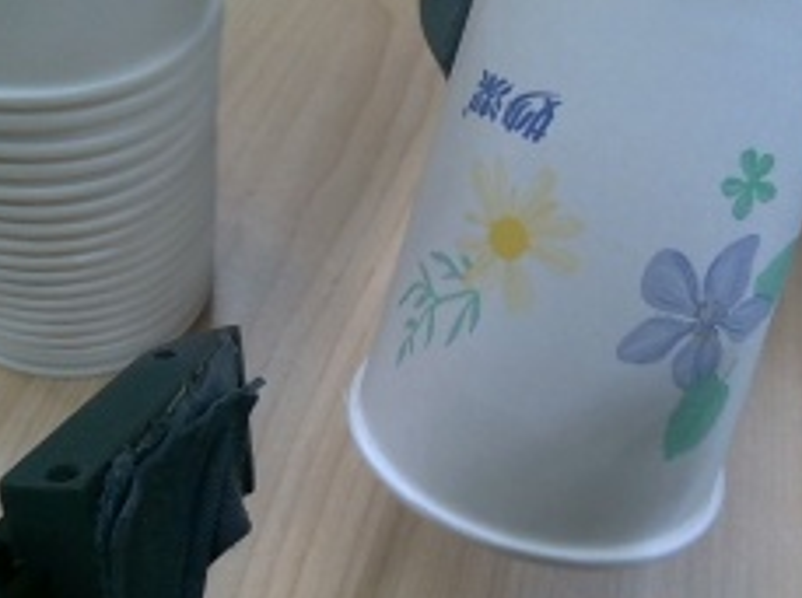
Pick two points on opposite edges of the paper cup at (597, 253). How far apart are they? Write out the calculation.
True size: about 5.2 cm
Edge pixels: (419, 197), (770, 307)
Size in the image = sqrt((770 - 419)^2 + (307 - 197)^2) = 368 px
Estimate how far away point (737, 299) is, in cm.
10.1
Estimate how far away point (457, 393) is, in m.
0.110
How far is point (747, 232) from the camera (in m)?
0.097
